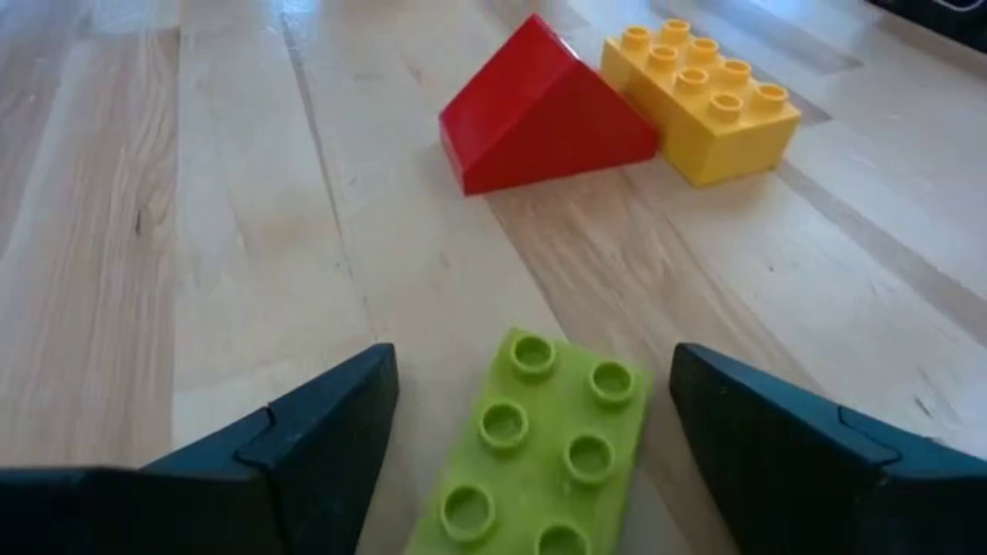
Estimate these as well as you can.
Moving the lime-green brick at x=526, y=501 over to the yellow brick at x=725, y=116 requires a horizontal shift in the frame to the right.
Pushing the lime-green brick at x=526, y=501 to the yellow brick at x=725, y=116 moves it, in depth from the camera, farther
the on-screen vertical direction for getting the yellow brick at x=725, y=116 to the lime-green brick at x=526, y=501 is down
